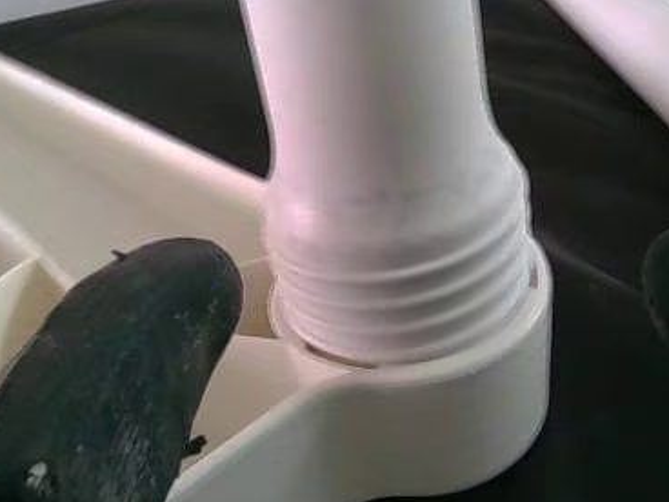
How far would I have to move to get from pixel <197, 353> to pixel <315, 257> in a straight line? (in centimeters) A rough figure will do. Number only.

4

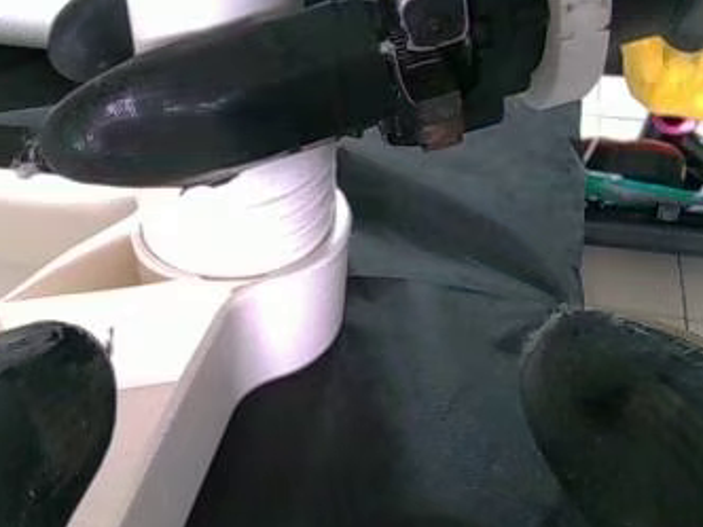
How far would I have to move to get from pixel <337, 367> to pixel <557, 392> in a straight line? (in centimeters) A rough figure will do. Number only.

18

